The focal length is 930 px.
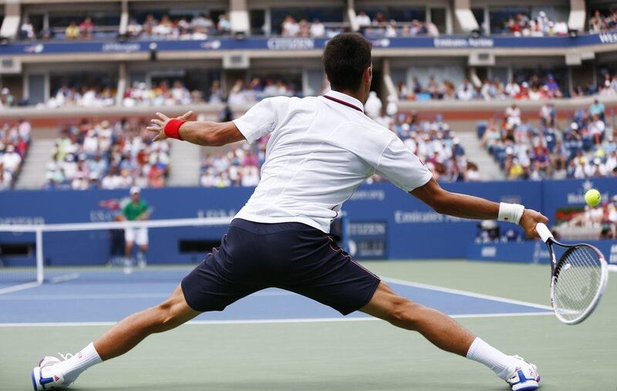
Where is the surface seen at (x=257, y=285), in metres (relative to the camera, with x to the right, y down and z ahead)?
(-0.26, 0.47, 4.79)

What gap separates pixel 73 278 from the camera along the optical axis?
18.4m

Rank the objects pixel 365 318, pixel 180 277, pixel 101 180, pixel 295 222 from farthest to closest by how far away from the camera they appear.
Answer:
pixel 101 180 > pixel 180 277 > pixel 365 318 > pixel 295 222

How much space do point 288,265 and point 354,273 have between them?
1.23ft

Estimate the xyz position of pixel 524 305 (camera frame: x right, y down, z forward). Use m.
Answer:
(2.36, 1.20, 10.09)

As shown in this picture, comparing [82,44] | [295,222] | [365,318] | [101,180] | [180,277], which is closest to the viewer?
[295,222]

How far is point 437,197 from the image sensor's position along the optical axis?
15.8 feet

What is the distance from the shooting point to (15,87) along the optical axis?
35.3 metres

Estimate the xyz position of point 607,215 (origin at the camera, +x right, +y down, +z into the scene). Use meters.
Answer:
(6.32, 0.42, 19.61)

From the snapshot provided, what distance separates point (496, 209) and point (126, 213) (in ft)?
54.2

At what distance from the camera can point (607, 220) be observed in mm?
19391

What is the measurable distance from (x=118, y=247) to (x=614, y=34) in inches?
796

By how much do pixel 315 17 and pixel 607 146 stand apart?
557 inches

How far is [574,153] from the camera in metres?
26.8

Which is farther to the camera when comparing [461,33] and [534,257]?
[461,33]

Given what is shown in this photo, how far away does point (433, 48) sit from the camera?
3450 cm

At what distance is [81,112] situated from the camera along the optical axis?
3212 centimetres

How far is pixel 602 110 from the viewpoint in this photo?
93.4 ft

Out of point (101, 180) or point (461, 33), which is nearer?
point (101, 180)

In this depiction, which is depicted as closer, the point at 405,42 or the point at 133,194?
the point at 133,194

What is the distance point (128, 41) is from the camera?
34.1 metres

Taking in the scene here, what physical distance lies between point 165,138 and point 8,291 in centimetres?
1054

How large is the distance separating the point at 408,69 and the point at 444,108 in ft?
12.5
